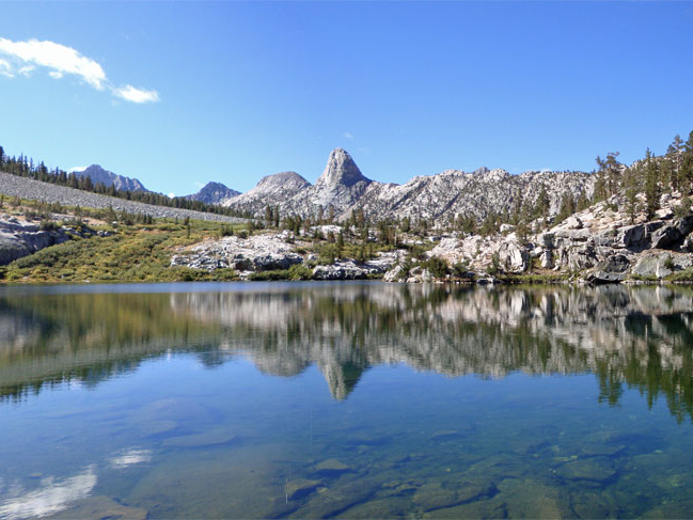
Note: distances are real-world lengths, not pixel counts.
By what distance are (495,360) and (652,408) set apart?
10114mm

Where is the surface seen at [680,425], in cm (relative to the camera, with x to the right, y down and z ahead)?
(1045, 520, 1421)

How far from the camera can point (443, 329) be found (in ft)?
125

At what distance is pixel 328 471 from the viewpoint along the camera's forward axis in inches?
472

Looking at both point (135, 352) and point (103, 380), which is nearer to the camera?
point (103, 380)

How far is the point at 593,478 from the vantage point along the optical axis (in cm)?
1078

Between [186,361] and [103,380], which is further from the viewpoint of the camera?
[186,361]

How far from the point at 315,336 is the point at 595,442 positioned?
24.6 m

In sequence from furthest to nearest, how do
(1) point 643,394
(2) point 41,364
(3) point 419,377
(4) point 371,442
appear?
(2) point 41,364
(3) point 419,377
(1) point 643,394
(4) point 371,442

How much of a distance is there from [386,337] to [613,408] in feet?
63.8

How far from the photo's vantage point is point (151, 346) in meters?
33.4

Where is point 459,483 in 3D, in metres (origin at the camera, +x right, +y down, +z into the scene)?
(2.62, 5.13, 10.96)

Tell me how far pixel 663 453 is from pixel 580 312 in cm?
3898

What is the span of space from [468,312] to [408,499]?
42.6 m

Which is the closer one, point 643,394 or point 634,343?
point 643,394

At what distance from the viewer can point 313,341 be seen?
34152 millimetres

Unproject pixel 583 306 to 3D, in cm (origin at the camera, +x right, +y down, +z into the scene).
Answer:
(2730, 546, 5343)

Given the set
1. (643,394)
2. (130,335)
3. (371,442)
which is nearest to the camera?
(371,442)

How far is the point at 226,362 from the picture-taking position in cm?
2782

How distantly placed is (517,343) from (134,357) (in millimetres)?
23332

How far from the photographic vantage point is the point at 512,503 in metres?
9.82

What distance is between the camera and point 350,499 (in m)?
10.4

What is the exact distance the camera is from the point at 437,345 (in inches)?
1221
